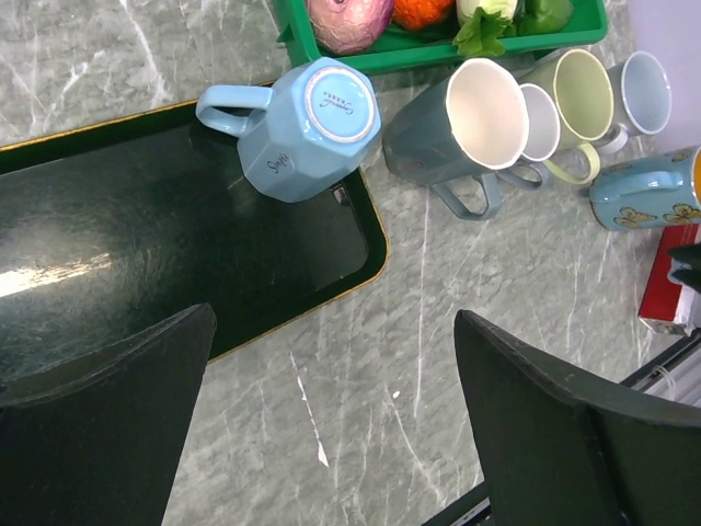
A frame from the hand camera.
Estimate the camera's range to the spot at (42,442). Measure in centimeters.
6.8 cm

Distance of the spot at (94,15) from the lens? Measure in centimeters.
30.7 cm

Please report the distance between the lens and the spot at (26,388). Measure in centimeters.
7.7 cm

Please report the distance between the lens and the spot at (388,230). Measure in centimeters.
40.9 cm

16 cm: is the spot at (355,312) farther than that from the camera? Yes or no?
yes

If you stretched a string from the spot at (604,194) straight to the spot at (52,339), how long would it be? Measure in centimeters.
56.5 cm

